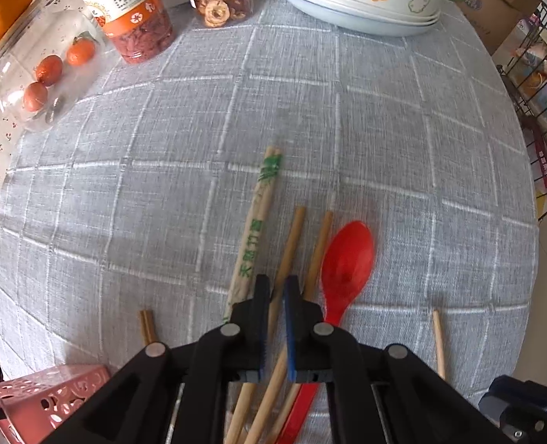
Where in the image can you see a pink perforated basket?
(33,398)

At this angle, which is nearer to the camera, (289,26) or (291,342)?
(291,342)

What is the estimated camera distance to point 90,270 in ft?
0.435

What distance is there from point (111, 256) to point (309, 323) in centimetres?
13.3

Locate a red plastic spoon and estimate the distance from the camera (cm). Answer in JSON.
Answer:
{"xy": [345, 268], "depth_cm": 12.5}

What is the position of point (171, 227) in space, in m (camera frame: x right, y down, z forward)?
(-0.061, 0.003, 0.136)

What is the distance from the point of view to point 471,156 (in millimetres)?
136

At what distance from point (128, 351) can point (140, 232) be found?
0.082 m

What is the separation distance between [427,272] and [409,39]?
218 millimetres

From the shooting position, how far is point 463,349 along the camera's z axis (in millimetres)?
114

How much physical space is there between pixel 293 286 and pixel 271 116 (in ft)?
0.344

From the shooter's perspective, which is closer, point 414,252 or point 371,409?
point 371,409

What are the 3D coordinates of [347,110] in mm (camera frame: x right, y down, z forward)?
(49, -75, 144)

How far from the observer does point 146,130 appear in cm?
14.7

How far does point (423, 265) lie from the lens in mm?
127

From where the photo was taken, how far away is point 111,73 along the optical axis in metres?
0.163

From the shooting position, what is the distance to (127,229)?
0.447ft

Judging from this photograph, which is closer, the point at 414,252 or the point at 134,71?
the point at 414,252

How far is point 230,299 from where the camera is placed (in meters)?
0.125
